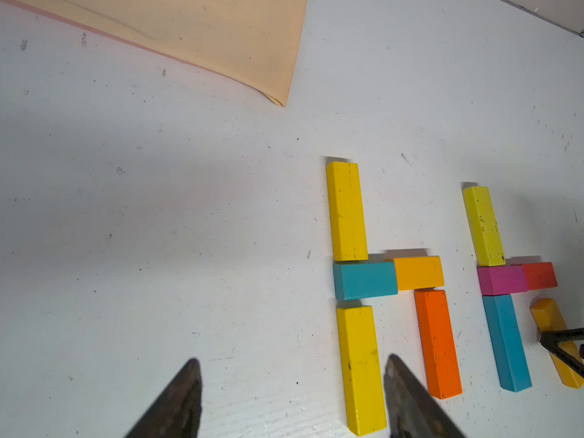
The left/right displacement of the magenta block at pixel column 501, row 279 relative to the tool tip is 9 in right.
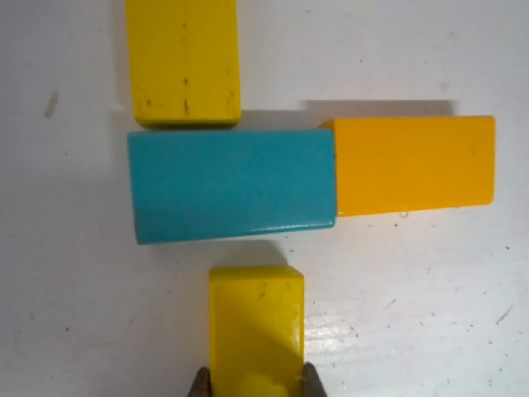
The left/right displacement of the orange block at pixel column 421, row 163 relative to the tool tip is 2 in right.
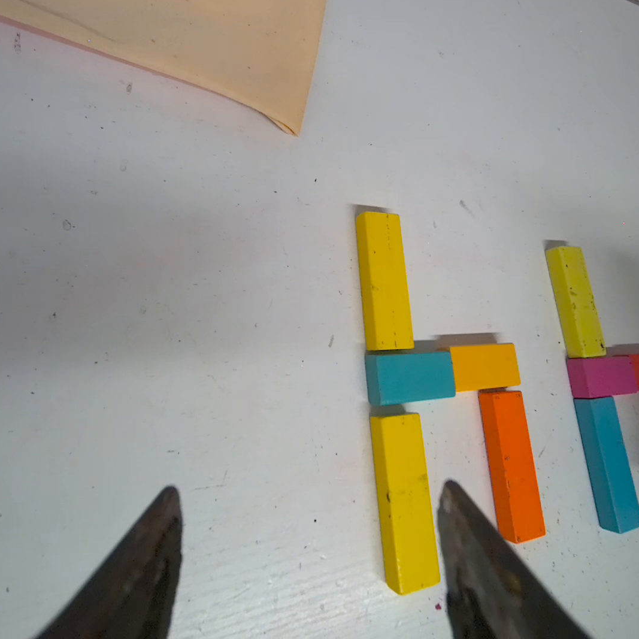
The left/right displacement of the magenta block at pixel column 598, row 375 relative to the tool tip is 9 in right.
